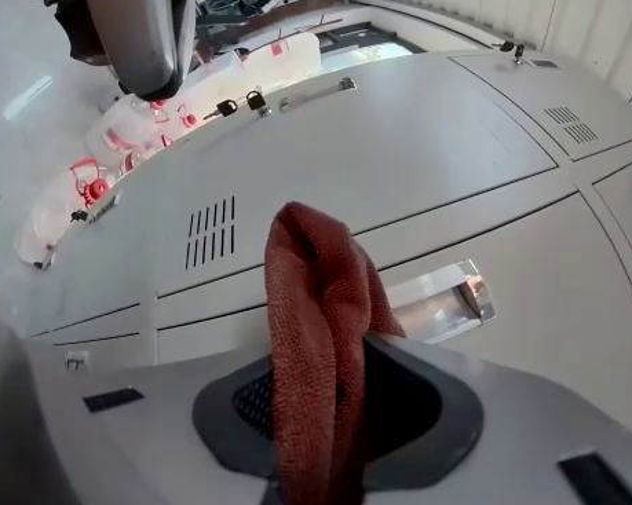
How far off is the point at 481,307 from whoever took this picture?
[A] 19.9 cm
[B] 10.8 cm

[B] 10.8 cm

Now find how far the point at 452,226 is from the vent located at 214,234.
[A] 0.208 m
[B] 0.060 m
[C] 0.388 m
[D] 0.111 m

[A] 0.208 m

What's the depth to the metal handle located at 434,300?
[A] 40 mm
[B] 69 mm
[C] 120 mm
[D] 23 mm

[C] 120 mm

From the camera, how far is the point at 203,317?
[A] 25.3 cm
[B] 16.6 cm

[B] 16.6 cm

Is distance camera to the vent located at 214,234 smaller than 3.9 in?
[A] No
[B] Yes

[A] No

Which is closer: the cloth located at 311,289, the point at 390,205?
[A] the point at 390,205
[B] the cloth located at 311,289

[B] the cloth located at 311,289

